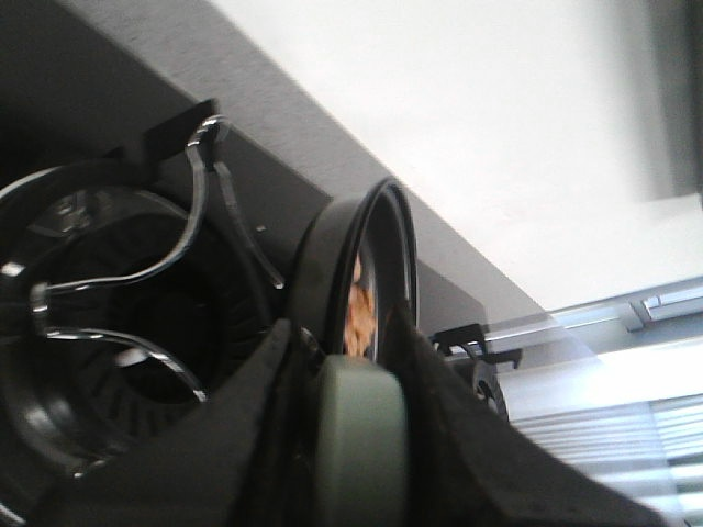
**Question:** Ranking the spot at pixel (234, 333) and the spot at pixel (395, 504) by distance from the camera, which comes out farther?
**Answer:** When the spot at pixel (234, 333) and the spot at pixel (395, 504) are compared by camera distance, the farther is the spot at pixel (234, 333).

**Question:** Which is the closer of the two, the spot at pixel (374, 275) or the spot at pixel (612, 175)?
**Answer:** Of the spot at pixel (374, 275) and the spot at pixel (612, 175), the lower depth value goes to the spot at pixel (374, 275).

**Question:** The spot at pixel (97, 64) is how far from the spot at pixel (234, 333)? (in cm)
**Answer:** The Euclidean distance from the spot at pixel (234, 333) to the spot at pixel (97, 64) measures 17.1 cm.

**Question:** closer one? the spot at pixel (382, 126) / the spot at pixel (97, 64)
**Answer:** Measured from the camera, the closer of the spot at pixel (382, 126) and the spot at pixel (97, 64) is the spot at pixel (97, 64).

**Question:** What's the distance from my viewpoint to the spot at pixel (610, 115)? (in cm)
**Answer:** Looking through the camera, the spot at pixel (610, 115) is about 56.5 cm away.

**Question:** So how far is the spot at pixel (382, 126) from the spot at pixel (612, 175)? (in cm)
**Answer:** The spot at pixel (382, 126) and the spot at pixel (612, 175) are 31.6 cm apart.

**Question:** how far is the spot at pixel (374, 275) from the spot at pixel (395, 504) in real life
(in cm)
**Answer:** The actual distance between the spot at pixel (395, 504) and the spot at pixel (374, 275) is close to 19.8 cm.

